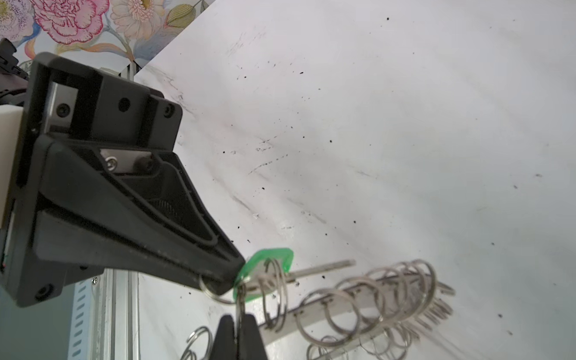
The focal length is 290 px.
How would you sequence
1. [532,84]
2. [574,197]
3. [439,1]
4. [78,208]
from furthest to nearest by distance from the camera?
[439,1]
[532,84]
[574,197]
[78,208]

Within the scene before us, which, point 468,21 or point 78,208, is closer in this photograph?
point 78,208

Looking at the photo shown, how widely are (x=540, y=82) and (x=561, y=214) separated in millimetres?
92

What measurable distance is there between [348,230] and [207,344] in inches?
6.41

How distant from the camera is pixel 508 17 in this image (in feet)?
0.89

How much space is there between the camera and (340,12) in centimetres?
36.0

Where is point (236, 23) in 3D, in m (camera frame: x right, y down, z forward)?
(-0.086, -0.239, 0.453)

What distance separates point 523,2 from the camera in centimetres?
27.2

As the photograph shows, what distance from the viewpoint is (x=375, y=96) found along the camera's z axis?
29.5cm

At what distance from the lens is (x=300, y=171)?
296mm

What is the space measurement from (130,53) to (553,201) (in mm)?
680

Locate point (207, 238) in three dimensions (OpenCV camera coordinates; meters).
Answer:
(-0.034, 0.022, 0.114)

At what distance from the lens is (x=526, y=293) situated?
0.662 ft

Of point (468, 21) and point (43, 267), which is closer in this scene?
point (43, 267)

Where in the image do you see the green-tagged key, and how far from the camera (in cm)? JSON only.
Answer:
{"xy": [272, 259], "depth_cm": 11.7}

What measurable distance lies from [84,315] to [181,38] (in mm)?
464

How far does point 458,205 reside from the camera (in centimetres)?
23.2

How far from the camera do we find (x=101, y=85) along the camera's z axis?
11.7 centimetres
